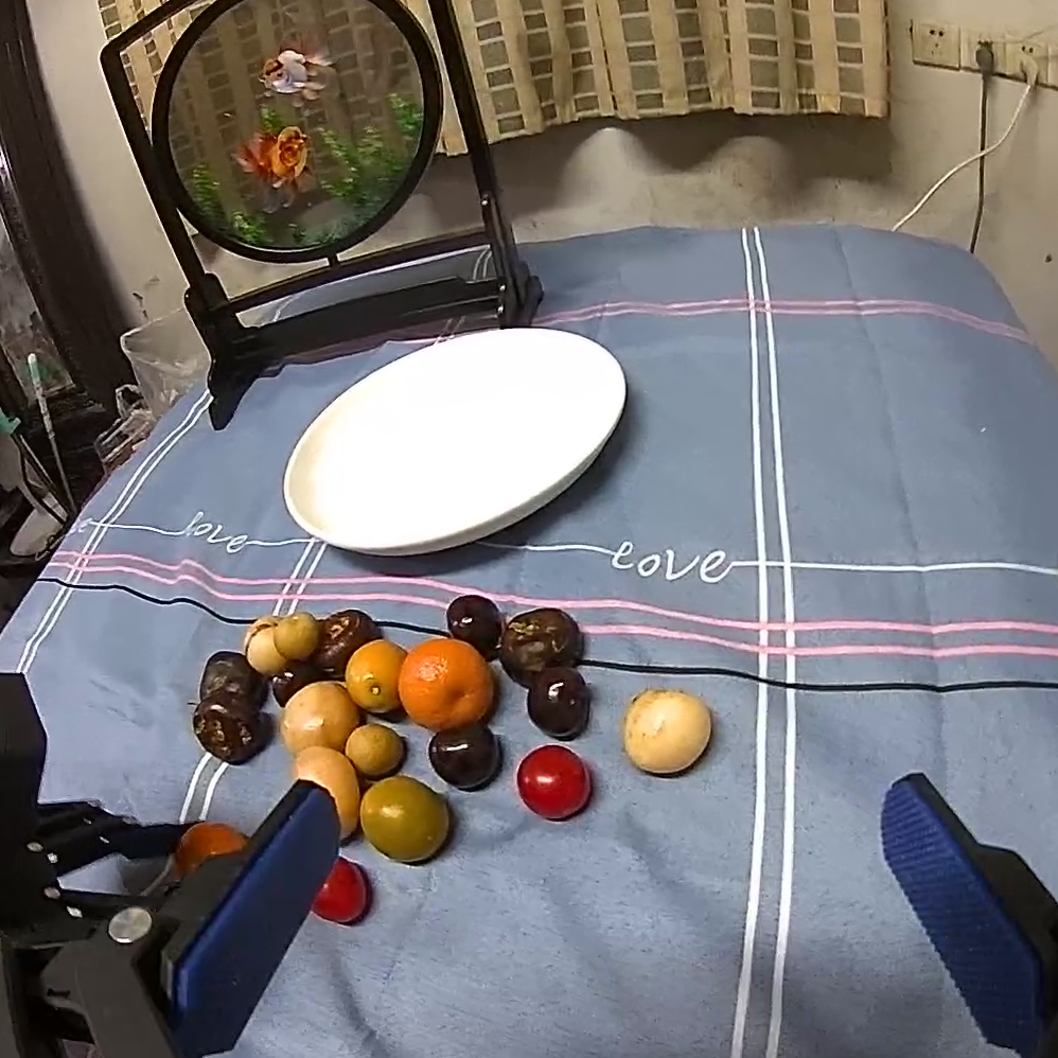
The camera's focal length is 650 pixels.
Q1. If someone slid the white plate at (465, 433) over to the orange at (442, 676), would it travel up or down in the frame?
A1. Down

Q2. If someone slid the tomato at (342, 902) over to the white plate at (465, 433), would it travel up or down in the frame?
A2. Up

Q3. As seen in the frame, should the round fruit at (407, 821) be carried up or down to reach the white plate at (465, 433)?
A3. Up

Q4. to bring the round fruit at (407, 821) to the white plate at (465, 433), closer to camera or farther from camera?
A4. Farther

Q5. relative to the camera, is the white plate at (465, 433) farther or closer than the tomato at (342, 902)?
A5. Farther

